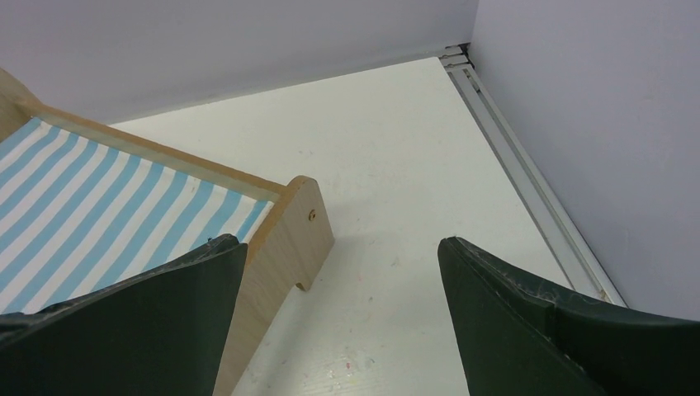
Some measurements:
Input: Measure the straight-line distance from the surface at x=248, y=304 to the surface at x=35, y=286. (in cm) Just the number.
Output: 26.1
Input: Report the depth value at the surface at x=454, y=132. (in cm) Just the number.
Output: 54.6
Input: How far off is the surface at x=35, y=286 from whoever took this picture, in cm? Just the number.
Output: 37.8
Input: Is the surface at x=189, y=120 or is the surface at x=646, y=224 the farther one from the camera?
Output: surface at x=189, y=120
